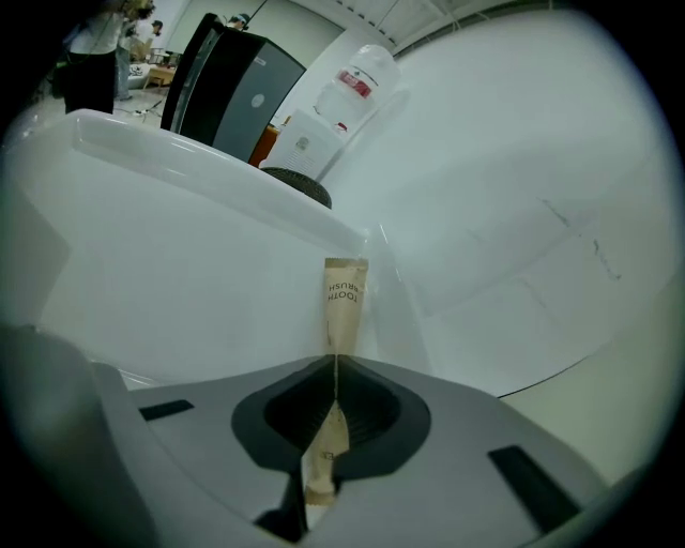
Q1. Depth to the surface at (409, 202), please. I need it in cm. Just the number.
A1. 26.2

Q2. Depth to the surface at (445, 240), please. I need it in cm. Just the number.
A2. 18.7

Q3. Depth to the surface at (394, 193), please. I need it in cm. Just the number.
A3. 30.5

